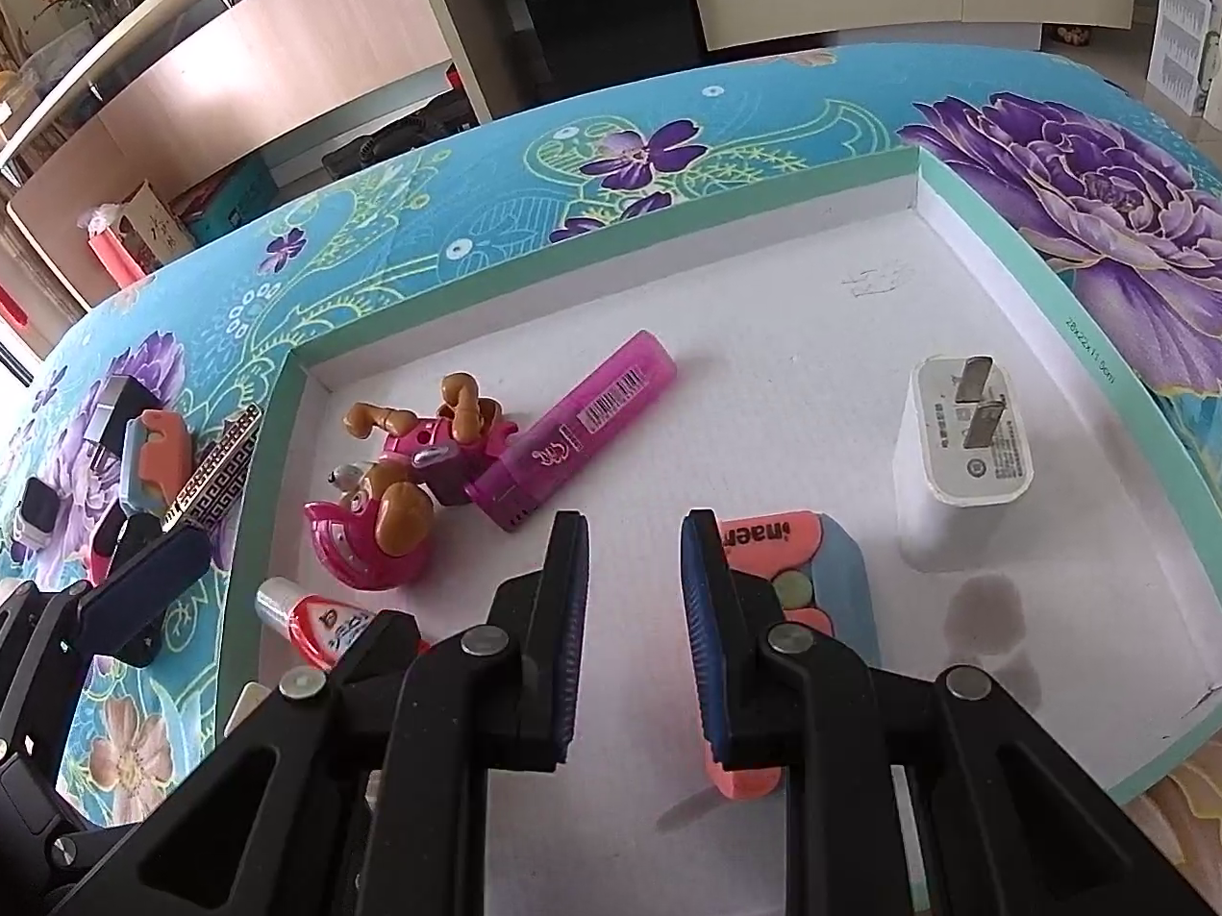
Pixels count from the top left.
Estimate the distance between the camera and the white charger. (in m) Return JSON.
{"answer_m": 0.112}
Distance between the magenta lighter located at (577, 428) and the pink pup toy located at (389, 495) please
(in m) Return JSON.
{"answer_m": 0.062}
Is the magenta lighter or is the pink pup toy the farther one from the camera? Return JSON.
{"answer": "magenta lighter"}
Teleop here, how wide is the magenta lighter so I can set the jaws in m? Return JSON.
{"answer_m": 0.020}
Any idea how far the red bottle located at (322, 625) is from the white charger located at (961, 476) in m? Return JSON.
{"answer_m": 0.179}
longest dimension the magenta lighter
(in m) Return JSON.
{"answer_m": 0.079}
